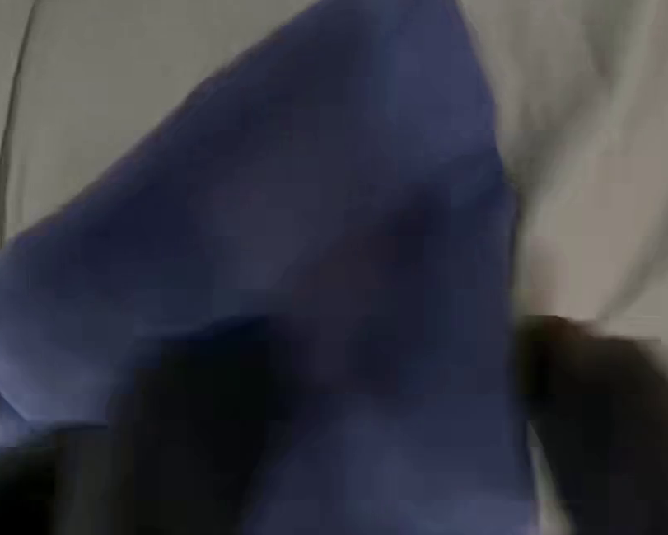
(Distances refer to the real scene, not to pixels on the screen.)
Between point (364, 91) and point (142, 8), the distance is 9.5 cm.
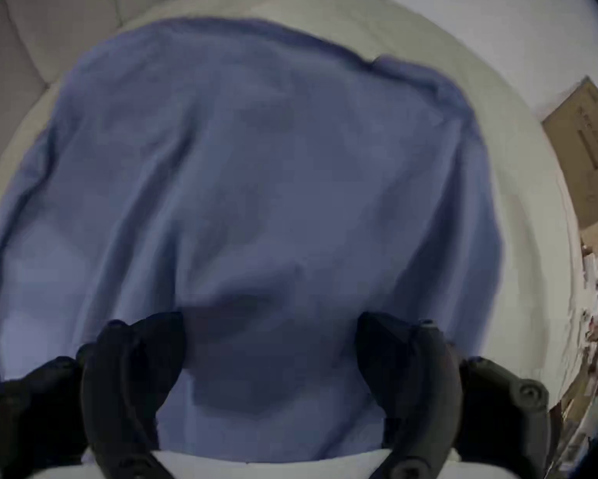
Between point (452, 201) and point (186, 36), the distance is 27.6 cm.
